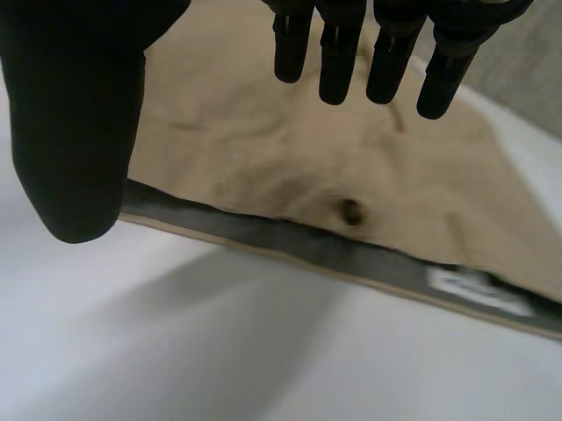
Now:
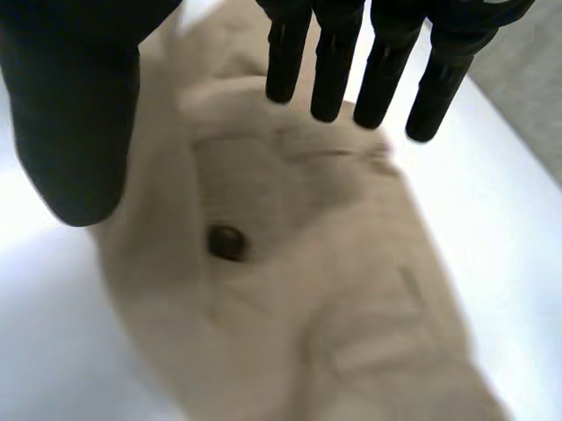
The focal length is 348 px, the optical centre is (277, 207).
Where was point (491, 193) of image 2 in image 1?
[558, 189]
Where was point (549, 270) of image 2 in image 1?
out of view
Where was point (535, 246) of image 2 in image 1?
out of view
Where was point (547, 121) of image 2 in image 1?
out of view
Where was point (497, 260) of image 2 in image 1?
out of view
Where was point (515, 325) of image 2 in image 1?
out of view
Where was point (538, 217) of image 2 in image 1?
out of view
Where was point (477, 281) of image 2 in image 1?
out of view
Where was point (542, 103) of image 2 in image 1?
out of view
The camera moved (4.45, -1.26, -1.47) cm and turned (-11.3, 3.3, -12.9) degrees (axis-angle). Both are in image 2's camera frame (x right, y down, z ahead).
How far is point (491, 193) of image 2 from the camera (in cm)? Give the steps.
Same point in image 1: (558, 189)
Lens distortion: small
Without the rotation = (558, 189) rotated by (11.3, -3.3, 12.9) degrees = (534, 182)
Parallax in x = 534 - 491 = 43 px
Pixels from centre = 534 - 277 = 257 px
Depth = (focal length · move right - pixels from centre · move ahead) / parallax = (348 · 4.45 - 257 · (-1.47)) / 43 = (1548.6 - (-377.79)) / 43 = 1926.39 / 43 = 44.8 cm
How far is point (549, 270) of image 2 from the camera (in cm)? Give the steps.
Same point in image 1: out of view, so can't triangulate
Depth by eye ≈ 41.0 cm
